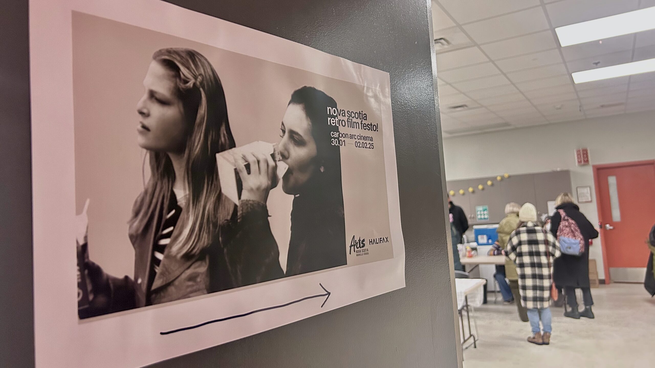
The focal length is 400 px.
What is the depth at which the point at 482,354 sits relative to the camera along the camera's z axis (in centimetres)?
417

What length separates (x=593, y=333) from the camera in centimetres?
459

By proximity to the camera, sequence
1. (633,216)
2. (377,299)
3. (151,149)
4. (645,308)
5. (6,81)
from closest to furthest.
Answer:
1. (6,81)
2. (151,149)
3. (377,299)
4. (645,308)
5. (633,216)

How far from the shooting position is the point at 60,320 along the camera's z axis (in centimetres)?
45

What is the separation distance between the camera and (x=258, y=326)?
24.7 inches

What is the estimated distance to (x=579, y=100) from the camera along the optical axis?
6246mm

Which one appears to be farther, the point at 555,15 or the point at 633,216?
the point at 633,216

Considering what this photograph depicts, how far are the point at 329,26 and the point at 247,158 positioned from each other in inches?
14.4

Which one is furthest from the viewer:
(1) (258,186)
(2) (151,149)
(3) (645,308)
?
(3) (645,308)

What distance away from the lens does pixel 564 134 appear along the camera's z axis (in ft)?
25.8

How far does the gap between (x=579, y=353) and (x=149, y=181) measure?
4.77 m

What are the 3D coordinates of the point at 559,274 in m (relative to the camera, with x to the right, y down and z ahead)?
(3.02, 1.17, 5.27)

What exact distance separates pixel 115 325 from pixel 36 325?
79 mm

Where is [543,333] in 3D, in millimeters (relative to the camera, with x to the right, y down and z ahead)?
(2333, 1618, 4363)

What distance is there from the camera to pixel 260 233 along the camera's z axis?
652 millimetres

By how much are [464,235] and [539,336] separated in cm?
356

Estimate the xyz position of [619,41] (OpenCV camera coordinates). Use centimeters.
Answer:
(294, -143, 407)

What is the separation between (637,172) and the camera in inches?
290

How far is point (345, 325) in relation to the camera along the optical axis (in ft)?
2.57

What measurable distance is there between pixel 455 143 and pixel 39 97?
9112 millimetres

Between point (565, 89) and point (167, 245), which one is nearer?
point (167, 245)

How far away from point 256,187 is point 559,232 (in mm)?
5431

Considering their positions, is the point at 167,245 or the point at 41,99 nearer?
the point at 41,99
